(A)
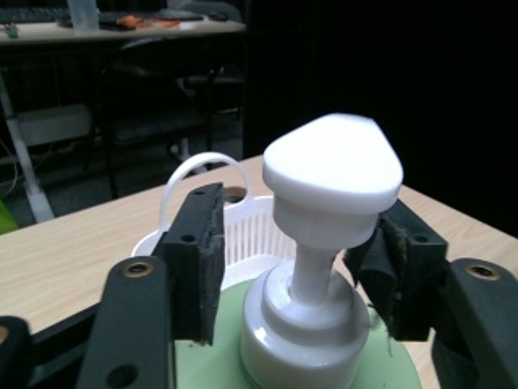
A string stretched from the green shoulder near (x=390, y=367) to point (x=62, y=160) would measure 2.10 m.
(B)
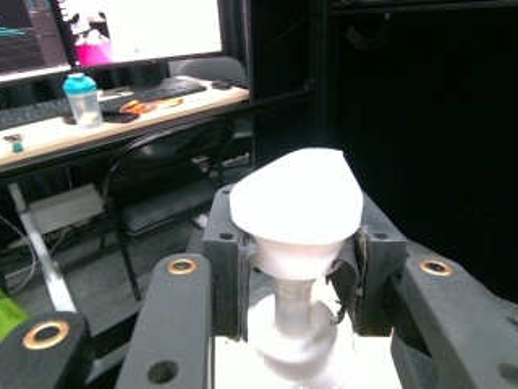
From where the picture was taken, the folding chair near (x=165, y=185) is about 1.34 m away.
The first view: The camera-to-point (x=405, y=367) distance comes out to 0.11 m.
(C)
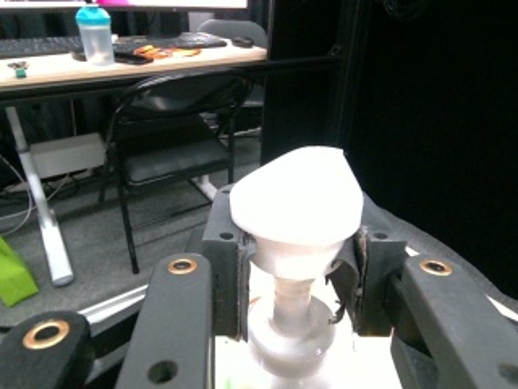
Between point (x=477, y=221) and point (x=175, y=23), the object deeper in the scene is point (x=175, y=23).
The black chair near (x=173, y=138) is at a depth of 1.29 m.
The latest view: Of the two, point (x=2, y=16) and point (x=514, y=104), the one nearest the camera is point (x=514, y=104).
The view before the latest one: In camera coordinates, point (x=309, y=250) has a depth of 0.09 m.
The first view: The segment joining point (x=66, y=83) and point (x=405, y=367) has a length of 1.93 m.
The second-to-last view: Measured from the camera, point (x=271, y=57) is 1.28 m away.
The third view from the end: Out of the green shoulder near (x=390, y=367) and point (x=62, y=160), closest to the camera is the green shoulder near (x=390, y=367).
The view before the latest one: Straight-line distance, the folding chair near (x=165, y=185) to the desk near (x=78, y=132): 0.37 m.
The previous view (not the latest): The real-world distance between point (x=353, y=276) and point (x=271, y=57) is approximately 1.30 m.
